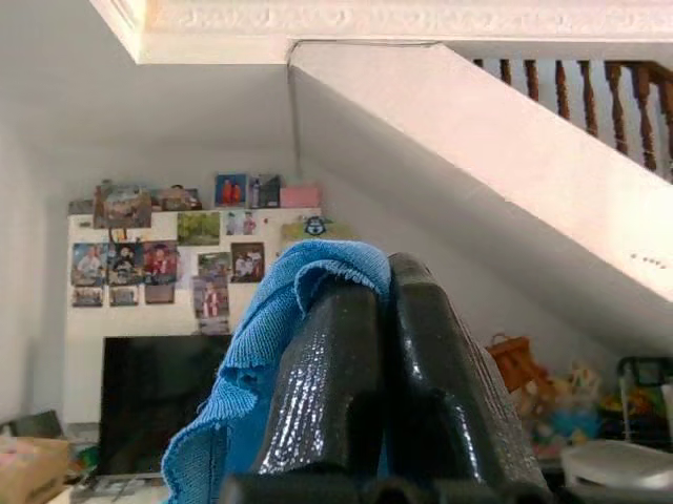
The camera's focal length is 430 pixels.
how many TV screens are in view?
There is one TV screen.
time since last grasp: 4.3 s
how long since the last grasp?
4.3 s
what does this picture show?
A black gripper with a blue cloth in a room with a dark TV, a wall of photos and a sloping staircase.
Distance of the blue cloth at [264, 356] from the lens? A rough figure will do.
8cm
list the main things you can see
gripper fingers, cloth, TV, photos, staircase, railing, bags
